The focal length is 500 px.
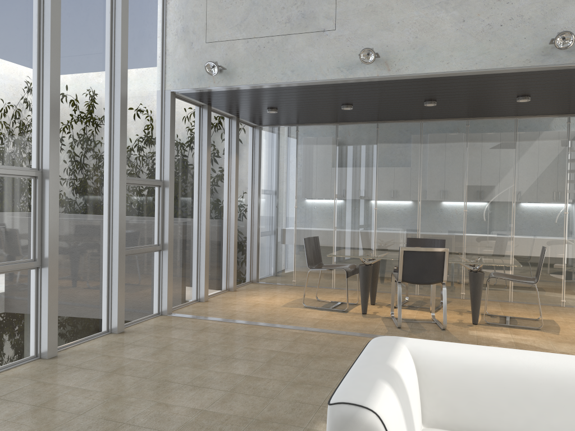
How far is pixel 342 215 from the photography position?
26.5 feet

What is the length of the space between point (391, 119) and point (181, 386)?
531 cm

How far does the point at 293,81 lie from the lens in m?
5.41

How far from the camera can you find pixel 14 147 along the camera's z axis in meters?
4.02

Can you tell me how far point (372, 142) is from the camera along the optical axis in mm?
7859

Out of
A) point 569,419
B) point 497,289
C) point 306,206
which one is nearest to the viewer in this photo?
point 569,419

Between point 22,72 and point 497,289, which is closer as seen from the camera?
point 22,72

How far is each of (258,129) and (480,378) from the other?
6.82 meters

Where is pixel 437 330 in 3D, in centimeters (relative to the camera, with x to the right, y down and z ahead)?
(166, 128, 551)

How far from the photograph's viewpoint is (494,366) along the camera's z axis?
7.26 ft

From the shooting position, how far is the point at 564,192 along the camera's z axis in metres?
6.98

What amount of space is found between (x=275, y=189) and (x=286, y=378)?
15.9 ft

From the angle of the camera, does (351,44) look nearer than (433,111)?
Yes

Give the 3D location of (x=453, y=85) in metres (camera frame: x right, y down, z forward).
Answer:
(1.80, -1.41, 5.41)

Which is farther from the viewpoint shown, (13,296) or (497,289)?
(497,289)

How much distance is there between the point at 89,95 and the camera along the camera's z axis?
4801 mm

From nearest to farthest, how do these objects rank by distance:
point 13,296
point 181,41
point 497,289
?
1. point 13,296
2. point 181,41
3. point 497,289

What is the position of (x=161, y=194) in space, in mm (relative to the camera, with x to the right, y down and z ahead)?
(-1500, -252, 5950)

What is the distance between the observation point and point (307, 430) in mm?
3020

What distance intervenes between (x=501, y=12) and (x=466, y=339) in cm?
325

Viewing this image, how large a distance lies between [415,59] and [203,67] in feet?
7.86

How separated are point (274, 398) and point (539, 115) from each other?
574 centimetres

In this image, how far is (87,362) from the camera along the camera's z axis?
4.20m
